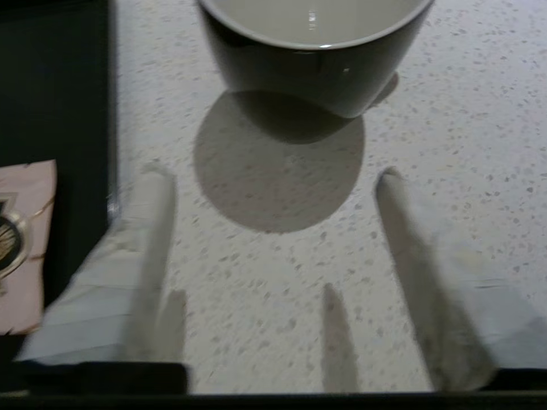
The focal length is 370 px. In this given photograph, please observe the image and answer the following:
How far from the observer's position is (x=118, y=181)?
0.662 ft

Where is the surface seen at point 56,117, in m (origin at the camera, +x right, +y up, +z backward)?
(-0.129, 0.052, -0.208)

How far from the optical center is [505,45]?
0.730ft

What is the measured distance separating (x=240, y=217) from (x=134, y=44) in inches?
5.15

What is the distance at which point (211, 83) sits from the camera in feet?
0.719

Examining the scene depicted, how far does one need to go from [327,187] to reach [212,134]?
0.072 metres

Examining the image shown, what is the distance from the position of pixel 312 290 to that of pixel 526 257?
10.6 cm

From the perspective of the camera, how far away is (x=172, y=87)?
21.8 centimetres

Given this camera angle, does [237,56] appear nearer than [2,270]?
Yes

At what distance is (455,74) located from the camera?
0.714 ft

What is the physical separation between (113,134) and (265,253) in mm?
112

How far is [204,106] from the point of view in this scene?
215 millimetres

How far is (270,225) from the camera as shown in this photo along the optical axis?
0.197 meters

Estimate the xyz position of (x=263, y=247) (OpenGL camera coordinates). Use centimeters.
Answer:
(-0.6, -2.2, -19.4)

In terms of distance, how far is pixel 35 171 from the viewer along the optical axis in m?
0.192

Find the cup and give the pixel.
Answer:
(314,51)

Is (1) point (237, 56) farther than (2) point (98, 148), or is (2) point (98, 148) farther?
(2) point (98, 148)
